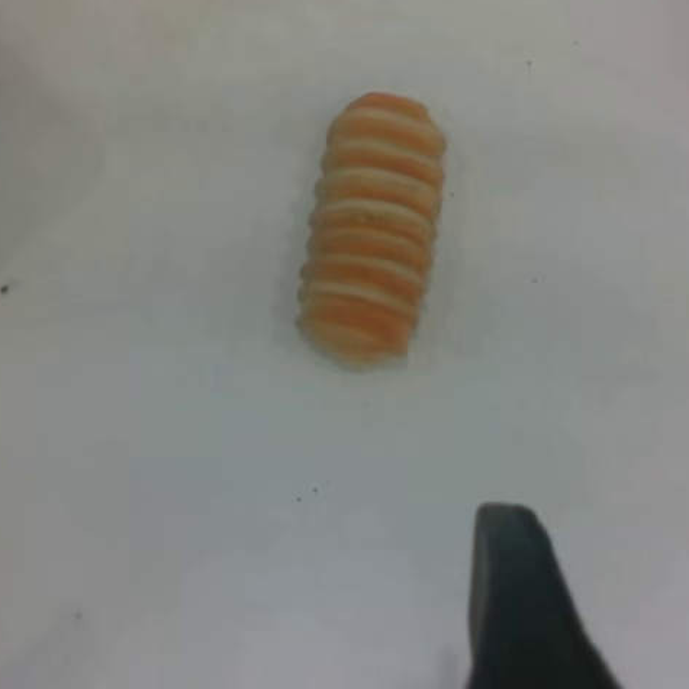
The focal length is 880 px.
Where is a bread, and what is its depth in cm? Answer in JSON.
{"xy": [373, 227], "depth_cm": 42.2}
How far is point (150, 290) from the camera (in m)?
0.46
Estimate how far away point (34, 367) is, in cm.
44.8
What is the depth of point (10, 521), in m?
0.42
